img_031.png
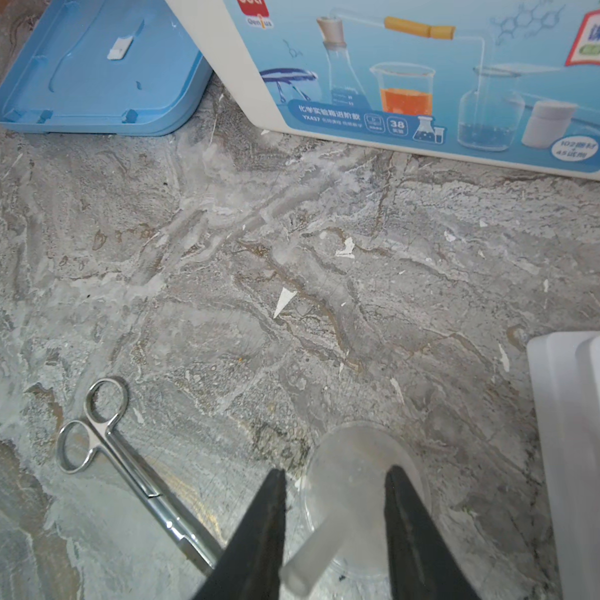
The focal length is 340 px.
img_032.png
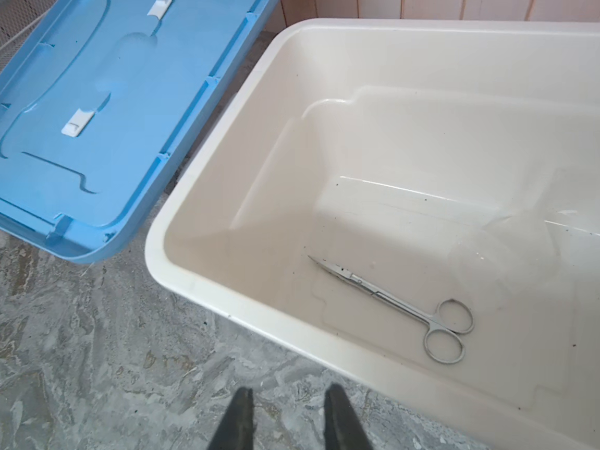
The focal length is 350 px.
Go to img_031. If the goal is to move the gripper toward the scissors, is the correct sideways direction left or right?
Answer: left
